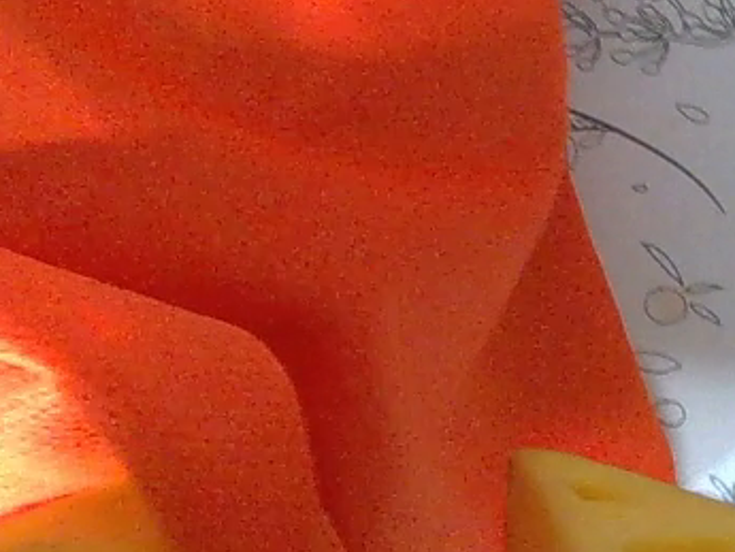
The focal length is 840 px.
[request] Calculate the tool-frame translation, excluding approach, that aligns the gripper with the cloth at (x=120, y=62). Answer in cm. A rough figure will do. Return JSON. Count right and down as positive.
[reply] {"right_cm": -3, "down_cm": -4}
[request] If we only count the gripper's forward direction, how far is the cloth at (x=120, y=62) from the fingertips (cm)? A rough figure will do. Return JSON.
[reply] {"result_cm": 4}
